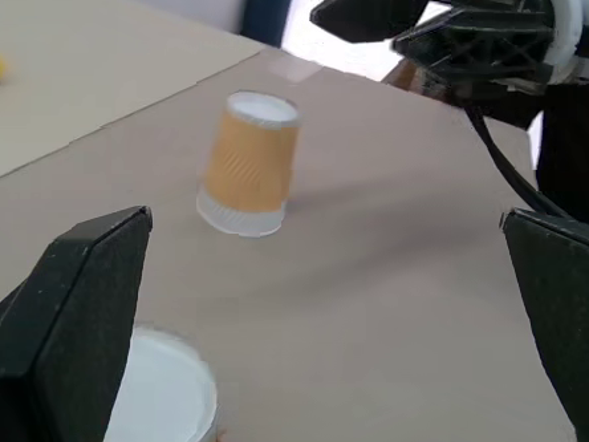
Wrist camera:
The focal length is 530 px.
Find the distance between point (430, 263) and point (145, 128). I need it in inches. approx 10.7 in
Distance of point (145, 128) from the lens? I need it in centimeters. Close to 46.6 cm.
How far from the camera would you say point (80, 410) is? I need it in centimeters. The depth is 6.9 cm.
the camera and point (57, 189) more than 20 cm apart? Yep.
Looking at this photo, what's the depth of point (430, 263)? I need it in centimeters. Maybe 38.7 cm.
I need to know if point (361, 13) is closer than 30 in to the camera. Yep.
